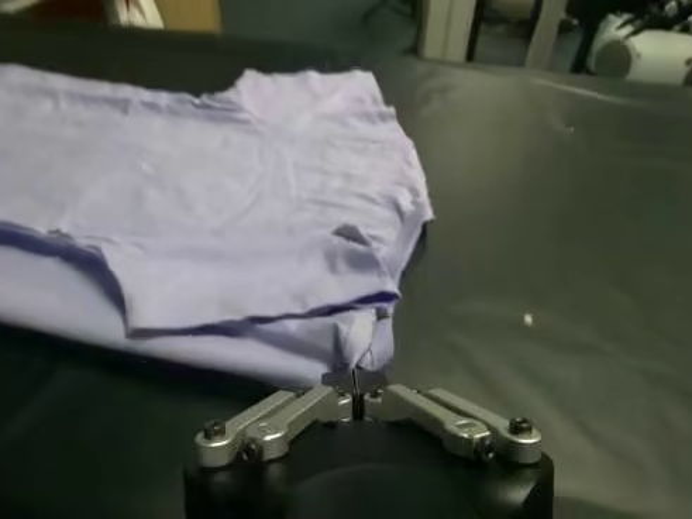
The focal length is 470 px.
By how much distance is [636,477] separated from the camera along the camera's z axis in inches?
9.38

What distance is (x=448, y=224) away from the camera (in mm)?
356

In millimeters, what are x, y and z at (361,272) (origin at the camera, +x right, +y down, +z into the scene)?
(9, 8, 288)

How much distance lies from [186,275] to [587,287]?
0.268m

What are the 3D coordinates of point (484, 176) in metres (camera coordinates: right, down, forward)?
(0.117, -0.070, 0.401)

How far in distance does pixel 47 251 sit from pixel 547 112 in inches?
18.32

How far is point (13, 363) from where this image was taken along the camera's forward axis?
0.256 metres

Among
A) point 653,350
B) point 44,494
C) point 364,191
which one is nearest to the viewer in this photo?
point 44,494

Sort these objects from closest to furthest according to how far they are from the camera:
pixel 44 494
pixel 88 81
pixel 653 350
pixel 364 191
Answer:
pixel 44 494 → pixel 653 350 → pixel 364 191 → pixel 88 81

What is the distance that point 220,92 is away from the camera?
1.547ft

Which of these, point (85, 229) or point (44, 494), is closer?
point (44, 494)

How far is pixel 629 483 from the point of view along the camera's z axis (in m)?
0.236

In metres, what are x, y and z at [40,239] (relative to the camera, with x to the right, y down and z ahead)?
(-0.196, -0.013, 0.289)

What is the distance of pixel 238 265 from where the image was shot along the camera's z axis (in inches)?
11.38

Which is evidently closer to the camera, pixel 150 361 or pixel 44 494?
pixel 44 494

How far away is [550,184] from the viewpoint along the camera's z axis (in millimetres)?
401

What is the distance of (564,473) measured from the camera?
237 millimetres

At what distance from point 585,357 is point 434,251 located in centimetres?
11.7

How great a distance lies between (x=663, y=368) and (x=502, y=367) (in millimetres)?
99

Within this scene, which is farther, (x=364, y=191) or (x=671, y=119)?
(x=671, y=119)

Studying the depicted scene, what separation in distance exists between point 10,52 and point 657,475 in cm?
69.8

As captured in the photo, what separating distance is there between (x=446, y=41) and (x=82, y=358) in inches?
49.19

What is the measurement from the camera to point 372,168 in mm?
377
